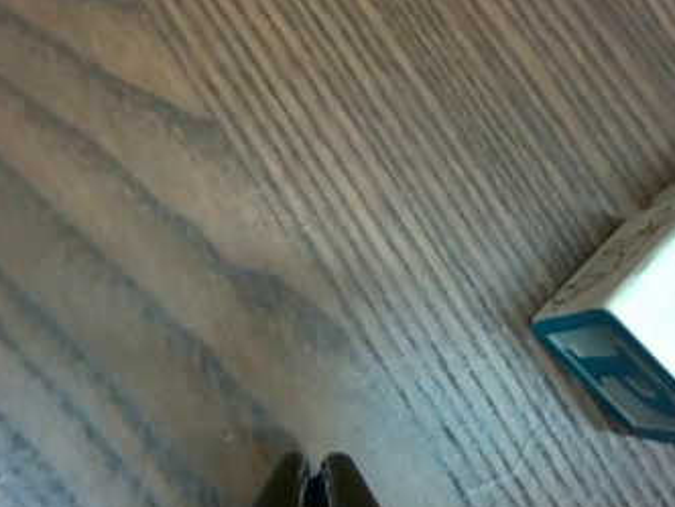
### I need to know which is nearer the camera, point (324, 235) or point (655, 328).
point (655, 328)

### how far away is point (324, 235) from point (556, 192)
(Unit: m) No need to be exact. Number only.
0.05

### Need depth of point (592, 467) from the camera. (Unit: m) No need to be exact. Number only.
0.12

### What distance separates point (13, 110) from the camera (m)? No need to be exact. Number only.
0.12

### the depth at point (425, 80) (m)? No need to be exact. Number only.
0.13

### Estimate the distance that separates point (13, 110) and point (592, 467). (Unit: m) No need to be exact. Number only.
0.13

